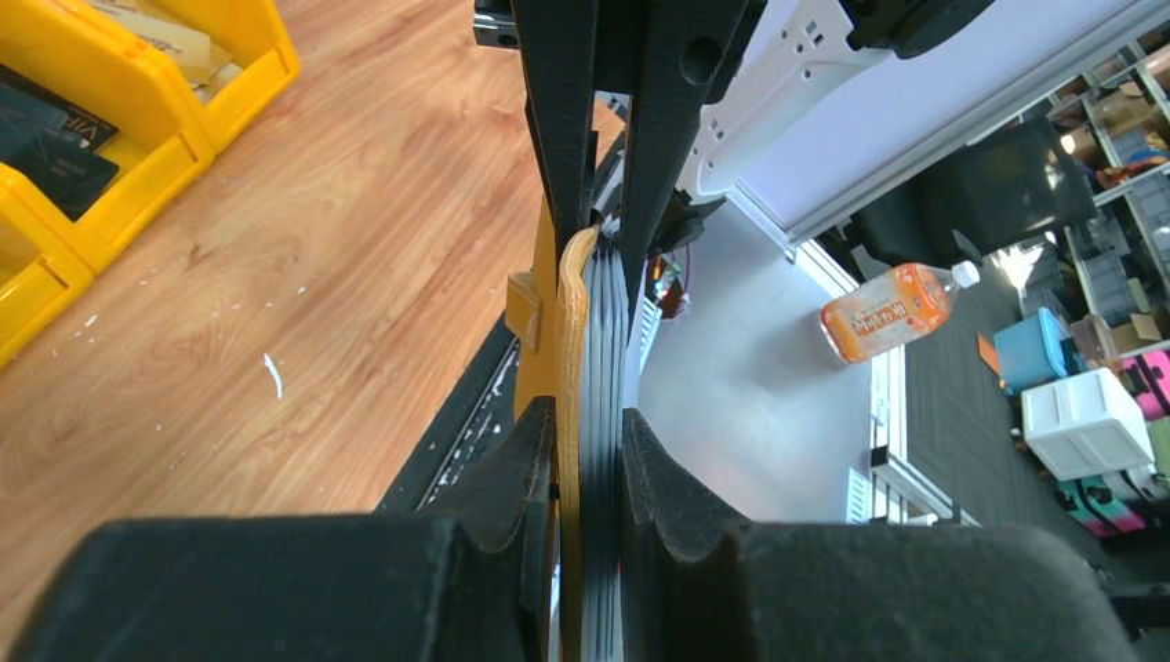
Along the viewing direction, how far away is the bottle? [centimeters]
78.8 centimeters.
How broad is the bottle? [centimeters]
9.4 centimeters.
